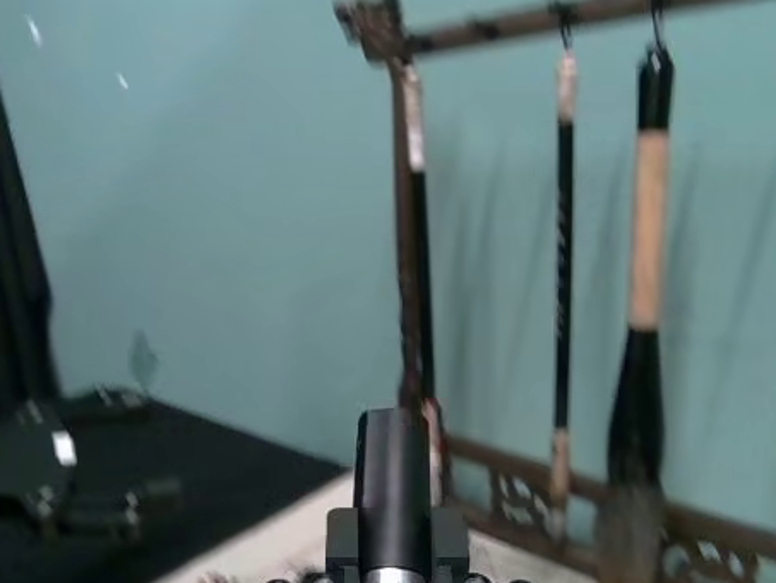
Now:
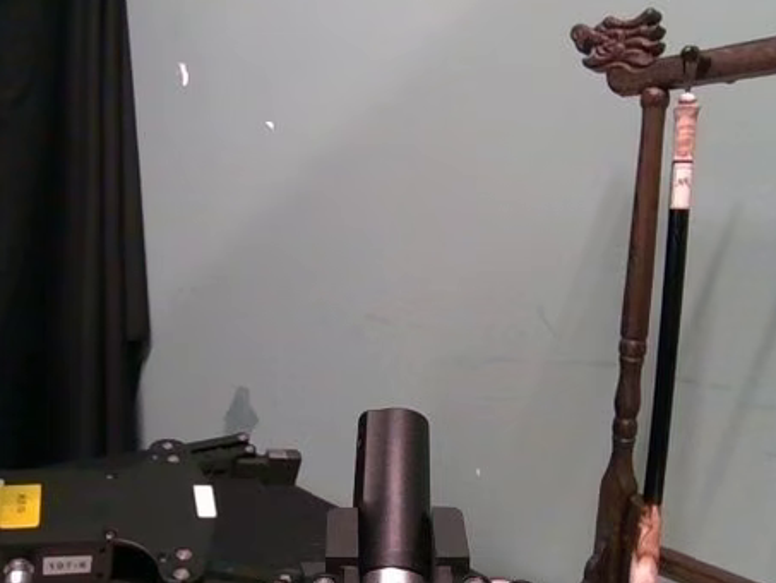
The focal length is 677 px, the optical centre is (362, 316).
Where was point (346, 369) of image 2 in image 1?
[224, 306]
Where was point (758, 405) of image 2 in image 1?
[533, 308]
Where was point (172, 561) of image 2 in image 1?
[36, 501]
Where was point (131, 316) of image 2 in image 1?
[27, 274]
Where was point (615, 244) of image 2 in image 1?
hidden
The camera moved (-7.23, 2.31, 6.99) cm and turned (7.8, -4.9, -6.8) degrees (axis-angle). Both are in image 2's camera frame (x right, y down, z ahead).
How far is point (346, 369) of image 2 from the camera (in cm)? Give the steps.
Same point in image 1: (224, 306)
Lens distortion: small
With the camera's turn undone = (224, 306) rotated by (-7.8, 4.9, 6.8) degrees = (279, 385)
Shift in x = 279 - 346 = -67 px
Pixels from centre = 279 - 362 = -83 px
Depth = (focal length * move right - pixels from centre * move ahead) / shift = (677 * (-7.23) - (-83) * 6.99) / (-67) = (-4894.71 - (-580.17)) / (-67) = -4314.54 / (-67) = 64.4 cm
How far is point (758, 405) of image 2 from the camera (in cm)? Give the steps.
Same point in image 1: (533, 308)
Lens distortion: small
With the camera's turn undone = (533, 308) rotated by (-7.8, 4.9, 6.8) degrees = (592, 426)
Shift in x = 592 - 758 = -166 px
Pixels from centre = 592 - 362 = 230 px
Depth = (focal length * move right - pixels from centre * move ahead) / shift = (677 * (-7.23) - 230 * 6.99) / (-166) = (-4894.71 - 1607.7) / (-166) = -6502.41 / (-166) = 39.2 cm
